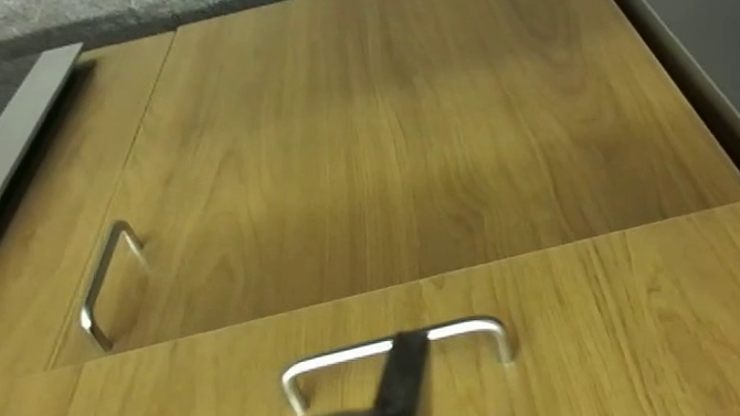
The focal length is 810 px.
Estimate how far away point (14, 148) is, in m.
0.674
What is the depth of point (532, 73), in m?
0.647
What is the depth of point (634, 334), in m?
0.365
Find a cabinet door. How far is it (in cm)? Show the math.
Position in the image: (416, 126)
Edge pixels: (116, 197), (659, 65)
Span in pixels = √((659 - 116)² + (197 - 65)²) = 559 px
Actual span ≈ 42.8 cm
Depth = focal length × actual span / span in pixels = 810 × 42.8 / 559 = 62.0 cm
